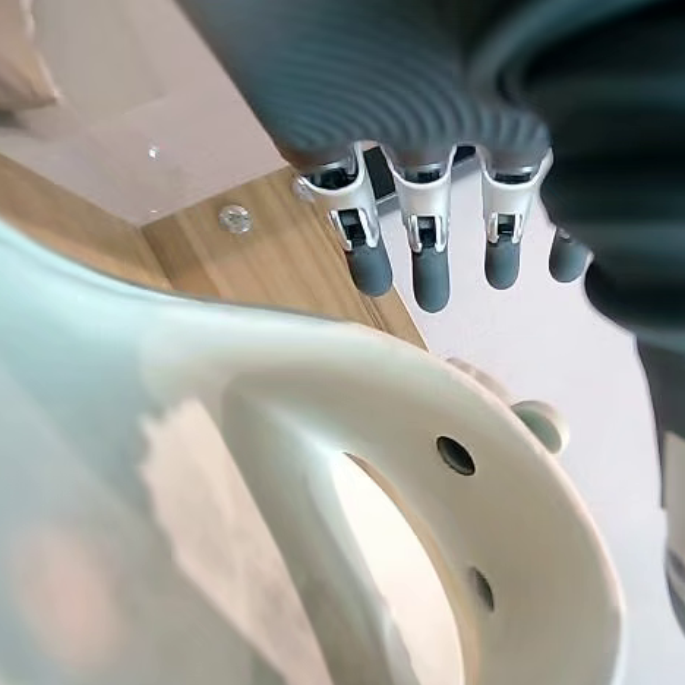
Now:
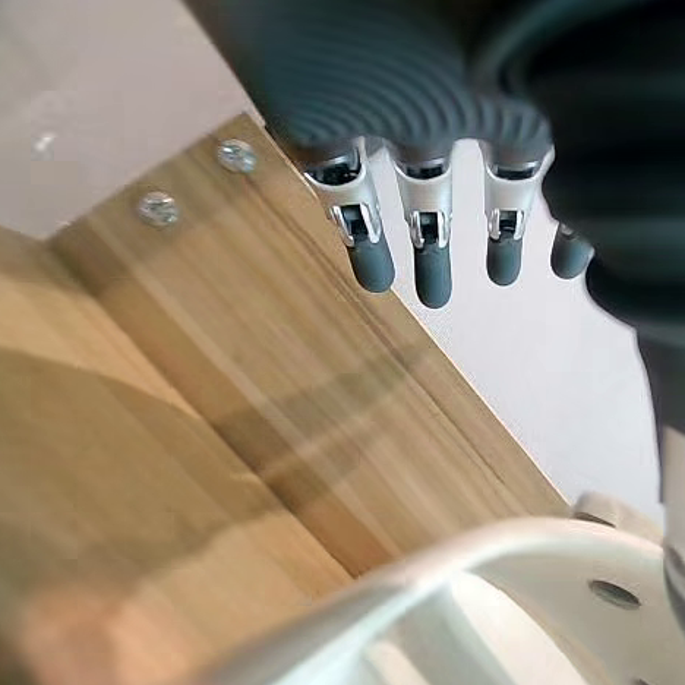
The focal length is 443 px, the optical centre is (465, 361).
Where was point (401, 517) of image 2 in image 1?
hidden
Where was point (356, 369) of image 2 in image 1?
hidden
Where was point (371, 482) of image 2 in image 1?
hidden
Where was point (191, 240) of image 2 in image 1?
[255, 248]
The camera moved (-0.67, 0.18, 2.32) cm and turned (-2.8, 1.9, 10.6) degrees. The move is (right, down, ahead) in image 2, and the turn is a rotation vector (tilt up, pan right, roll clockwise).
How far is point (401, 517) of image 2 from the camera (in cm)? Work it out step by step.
Same point in image 1: hidden, so can't triangulate
Depth: about 12.4 cm
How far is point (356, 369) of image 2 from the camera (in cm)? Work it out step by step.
Same point in image 1: hidden, so can't triangulate
Depth: about 12.4 cm
